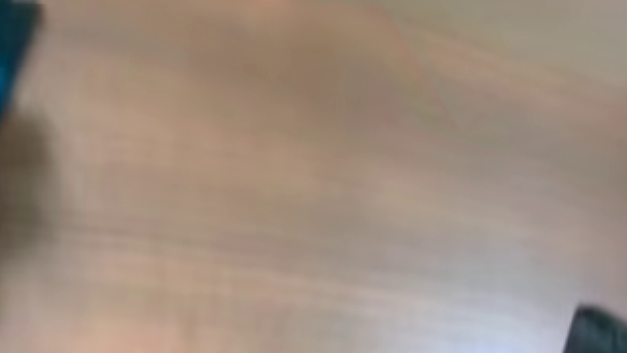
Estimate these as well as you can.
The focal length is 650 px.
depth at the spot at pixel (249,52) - 51 cm
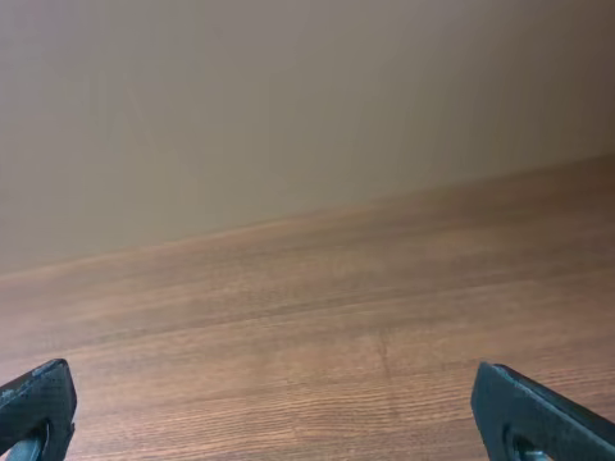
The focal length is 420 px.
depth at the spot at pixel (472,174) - 63 cm
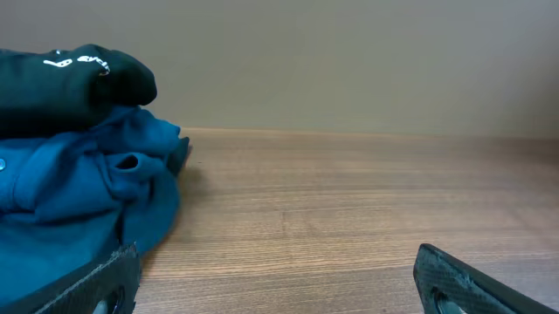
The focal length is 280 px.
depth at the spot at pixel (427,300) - 9 cm
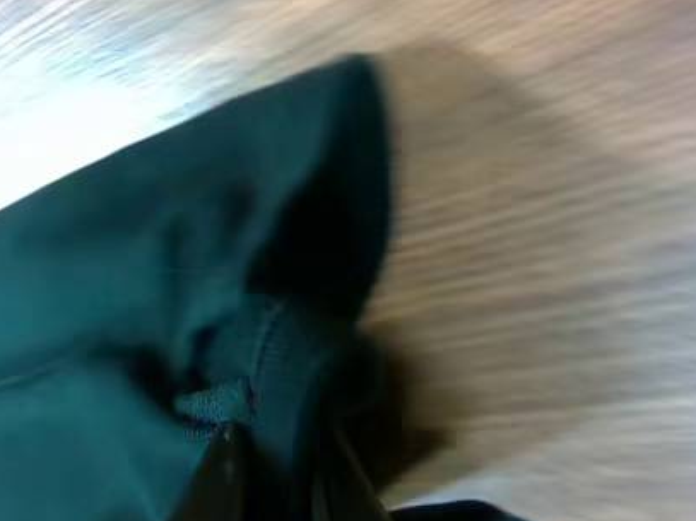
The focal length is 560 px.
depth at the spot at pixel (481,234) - 14 cm
